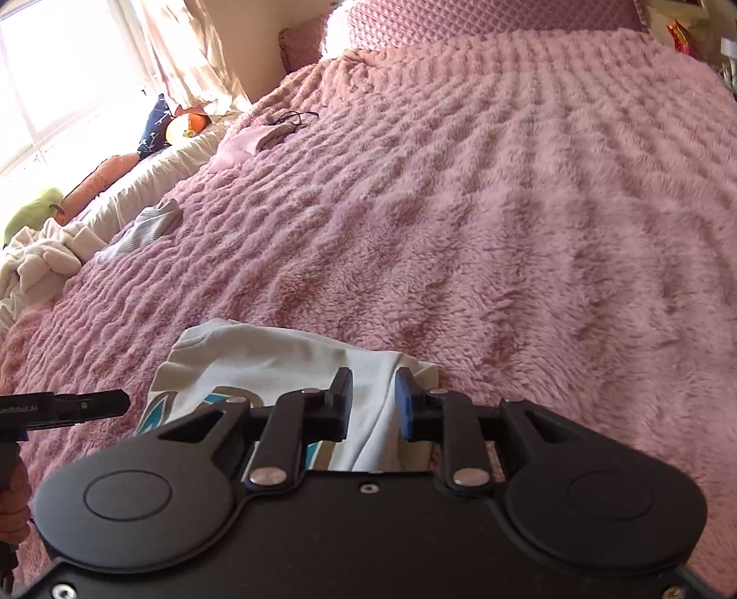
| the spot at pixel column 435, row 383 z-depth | 8 inches |
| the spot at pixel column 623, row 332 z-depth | 7 inches |
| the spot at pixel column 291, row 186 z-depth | 24 inches |
